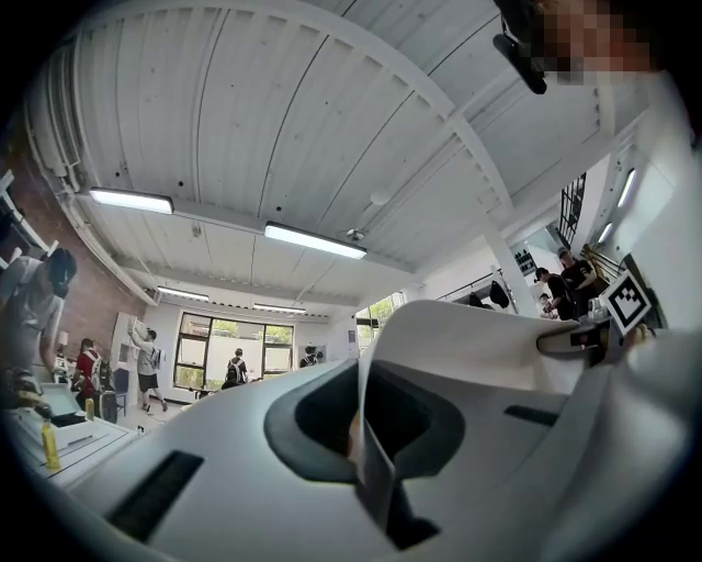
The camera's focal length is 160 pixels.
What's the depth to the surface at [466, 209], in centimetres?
It's about 188.7 cm away.
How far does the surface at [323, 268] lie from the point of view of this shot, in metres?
Looks like 2.862 m.
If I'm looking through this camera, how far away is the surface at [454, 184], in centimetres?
It's 156.8 cm away.
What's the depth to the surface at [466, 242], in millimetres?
2168 mm or so.
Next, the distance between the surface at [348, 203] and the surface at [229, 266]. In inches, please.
89.9 in or so.
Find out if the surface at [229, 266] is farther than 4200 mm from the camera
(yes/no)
No
